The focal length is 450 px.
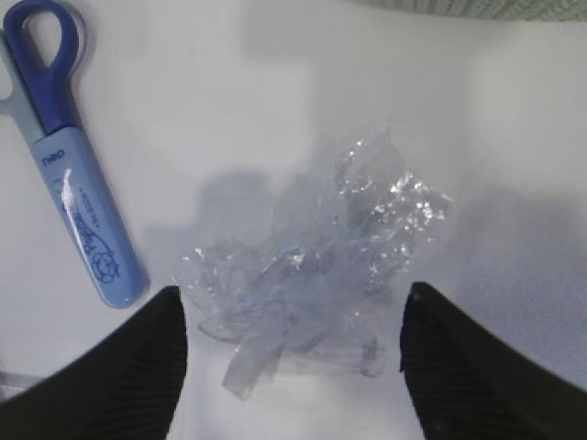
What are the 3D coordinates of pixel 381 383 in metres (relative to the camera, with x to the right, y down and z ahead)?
(0.028, 0.058, 0.145)

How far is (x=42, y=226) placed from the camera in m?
0.171

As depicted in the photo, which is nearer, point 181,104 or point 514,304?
point 514,304

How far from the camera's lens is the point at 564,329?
5.40 inches

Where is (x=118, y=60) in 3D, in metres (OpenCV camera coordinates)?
(-0.067, -0.054, 0.172)

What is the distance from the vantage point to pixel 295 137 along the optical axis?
0.158m

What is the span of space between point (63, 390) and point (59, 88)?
5.20 inches

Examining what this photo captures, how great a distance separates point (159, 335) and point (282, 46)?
0.109 metres

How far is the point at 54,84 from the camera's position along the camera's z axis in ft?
0.555

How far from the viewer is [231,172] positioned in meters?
0.160

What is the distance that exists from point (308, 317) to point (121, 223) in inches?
3.00

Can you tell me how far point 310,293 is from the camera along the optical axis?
0.496 feet

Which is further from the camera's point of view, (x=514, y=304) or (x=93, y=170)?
(x=93, y=170)

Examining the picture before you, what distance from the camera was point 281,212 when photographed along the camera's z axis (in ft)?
0.511

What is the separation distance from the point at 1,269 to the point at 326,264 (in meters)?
0.124

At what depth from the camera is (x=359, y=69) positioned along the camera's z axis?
6.13 inches
